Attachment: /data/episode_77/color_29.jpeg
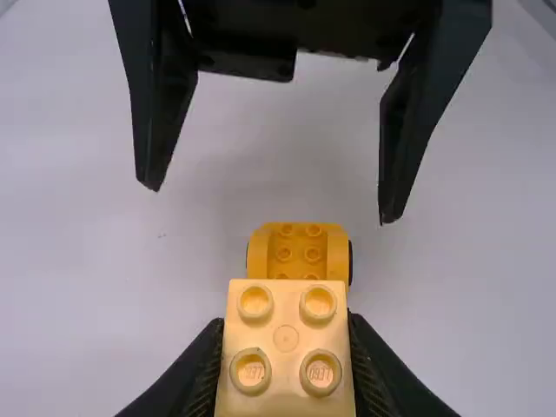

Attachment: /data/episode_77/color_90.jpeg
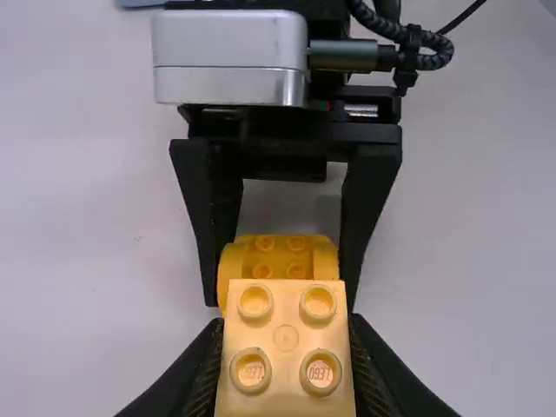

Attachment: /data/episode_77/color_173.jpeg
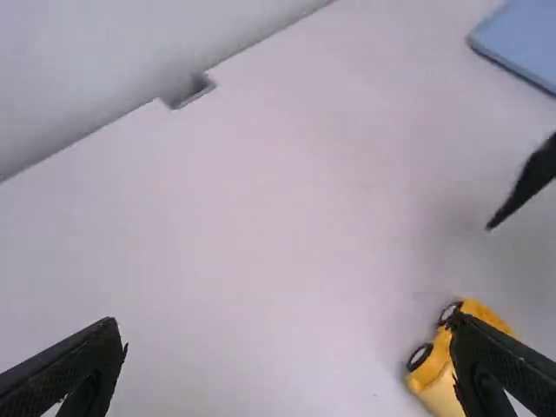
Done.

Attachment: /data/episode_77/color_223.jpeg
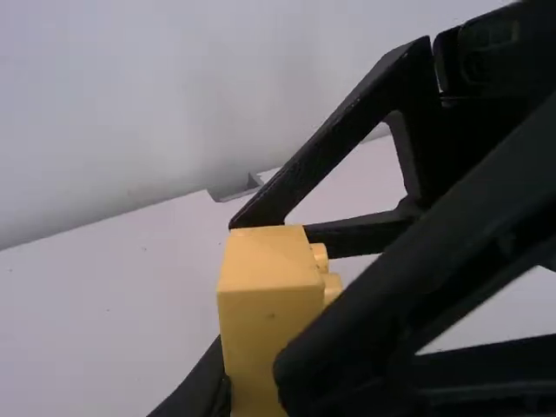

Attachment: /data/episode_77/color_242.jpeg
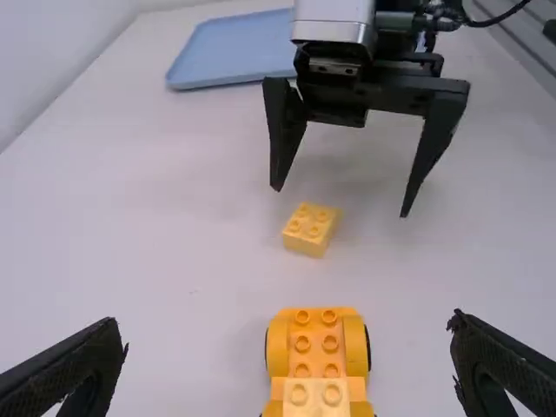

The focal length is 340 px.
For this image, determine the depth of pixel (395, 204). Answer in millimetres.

Approximately 292 mm.

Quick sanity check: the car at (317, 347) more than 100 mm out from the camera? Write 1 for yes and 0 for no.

1

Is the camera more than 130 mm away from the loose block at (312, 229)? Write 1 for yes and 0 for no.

1

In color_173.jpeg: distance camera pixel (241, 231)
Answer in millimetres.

Approximately 320 mm.

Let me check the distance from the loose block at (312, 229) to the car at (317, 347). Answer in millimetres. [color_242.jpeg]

Approximately 91 mm.

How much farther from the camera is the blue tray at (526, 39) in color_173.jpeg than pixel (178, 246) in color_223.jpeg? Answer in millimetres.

183 mm.

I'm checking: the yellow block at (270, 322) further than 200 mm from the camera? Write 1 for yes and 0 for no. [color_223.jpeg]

0

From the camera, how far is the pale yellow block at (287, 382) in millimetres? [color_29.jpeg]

Approximately 77 mm.

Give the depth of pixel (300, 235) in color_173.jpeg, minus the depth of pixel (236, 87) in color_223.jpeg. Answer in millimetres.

-49 mm.

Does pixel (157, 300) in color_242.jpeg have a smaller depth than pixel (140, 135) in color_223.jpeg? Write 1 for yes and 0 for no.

1

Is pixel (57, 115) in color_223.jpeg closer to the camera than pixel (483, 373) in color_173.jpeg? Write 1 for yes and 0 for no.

0

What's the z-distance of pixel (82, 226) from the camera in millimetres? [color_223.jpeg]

Approximately 350 mm.

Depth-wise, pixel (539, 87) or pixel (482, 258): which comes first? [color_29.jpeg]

Pixel (482, 258).

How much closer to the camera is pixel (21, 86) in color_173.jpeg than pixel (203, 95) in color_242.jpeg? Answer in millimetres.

169 mm.

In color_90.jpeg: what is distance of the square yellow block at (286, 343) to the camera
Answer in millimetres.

Approximately 85 mm.

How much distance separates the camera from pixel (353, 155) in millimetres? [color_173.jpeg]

Approximately 379 mm.

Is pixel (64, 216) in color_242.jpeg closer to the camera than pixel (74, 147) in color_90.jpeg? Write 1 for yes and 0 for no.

0

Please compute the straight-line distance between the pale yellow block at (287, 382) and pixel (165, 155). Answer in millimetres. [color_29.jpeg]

Approximately 102 mm.

